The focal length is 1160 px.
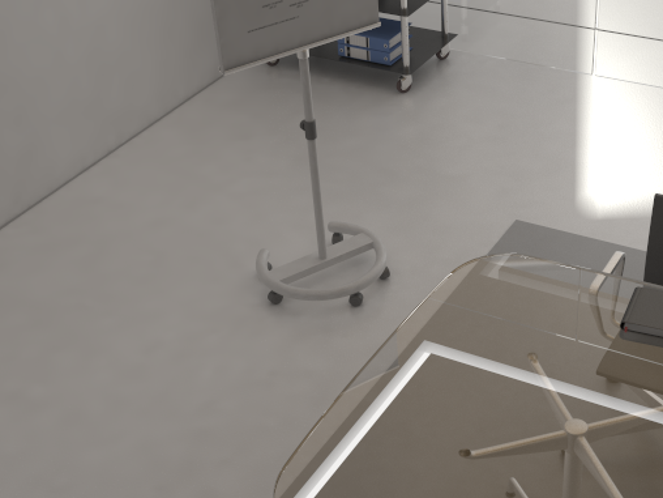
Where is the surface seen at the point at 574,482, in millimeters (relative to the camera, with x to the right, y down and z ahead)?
(595, 572, 2780)

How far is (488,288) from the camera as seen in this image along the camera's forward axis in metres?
3.48

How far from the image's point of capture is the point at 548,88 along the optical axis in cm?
618

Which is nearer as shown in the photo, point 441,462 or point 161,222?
point 441,462

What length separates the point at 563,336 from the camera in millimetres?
3259

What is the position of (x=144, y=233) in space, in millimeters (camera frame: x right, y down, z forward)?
(-837, -67, 5261)

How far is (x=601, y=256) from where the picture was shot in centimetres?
483

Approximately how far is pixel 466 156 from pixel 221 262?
138 cm

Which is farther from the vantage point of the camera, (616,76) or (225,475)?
(616,76)

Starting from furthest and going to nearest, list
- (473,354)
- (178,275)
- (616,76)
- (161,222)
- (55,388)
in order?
1. (616,76)
2. (161,222)
3. (178,275)
4. (55,388)
5. (473,354)

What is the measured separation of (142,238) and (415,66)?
1.86 meters

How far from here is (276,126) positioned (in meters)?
6.03

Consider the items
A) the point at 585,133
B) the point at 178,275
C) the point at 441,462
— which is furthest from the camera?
the point at 585,133

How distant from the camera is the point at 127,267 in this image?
199 inches

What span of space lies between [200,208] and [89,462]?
1662 mm

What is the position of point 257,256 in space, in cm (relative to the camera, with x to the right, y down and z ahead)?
(-30, 3, 484)

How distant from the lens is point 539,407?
3.02 metres

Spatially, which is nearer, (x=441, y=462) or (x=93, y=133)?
(x=441, y=462)

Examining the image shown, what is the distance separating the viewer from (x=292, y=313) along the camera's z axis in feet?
15.3

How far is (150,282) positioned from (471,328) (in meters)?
1.99

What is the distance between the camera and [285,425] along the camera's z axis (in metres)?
4.12

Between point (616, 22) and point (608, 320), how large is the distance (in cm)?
315

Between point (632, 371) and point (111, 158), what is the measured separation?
3.45 metres
